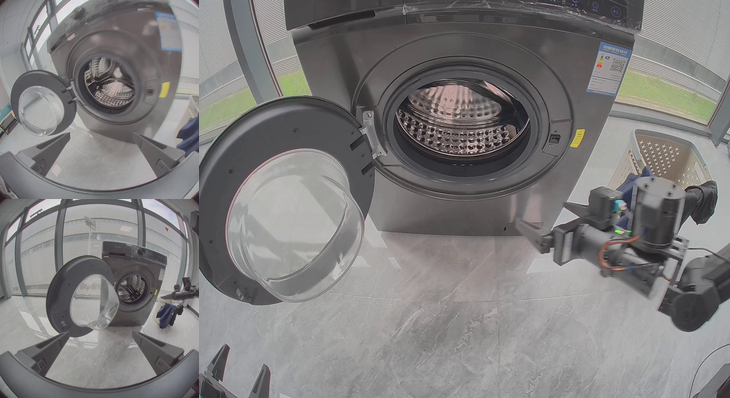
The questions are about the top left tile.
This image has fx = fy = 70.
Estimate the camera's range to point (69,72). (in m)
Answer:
approximately 0.324 meters
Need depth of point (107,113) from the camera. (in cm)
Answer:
approximately 38.5 centimeters
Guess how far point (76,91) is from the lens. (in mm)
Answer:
approximately 384 millimeters
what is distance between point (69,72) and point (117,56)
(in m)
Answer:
approximately 0.256 meters
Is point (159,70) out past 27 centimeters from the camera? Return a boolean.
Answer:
false
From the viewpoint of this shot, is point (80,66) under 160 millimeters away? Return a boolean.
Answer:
false
